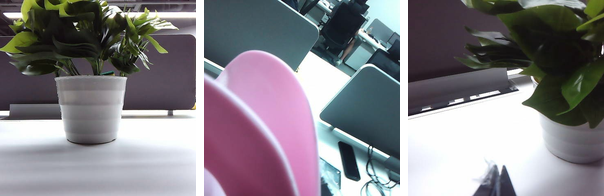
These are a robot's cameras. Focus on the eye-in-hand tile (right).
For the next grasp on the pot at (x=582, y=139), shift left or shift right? right
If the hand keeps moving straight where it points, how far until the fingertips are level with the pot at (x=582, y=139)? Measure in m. 0.147
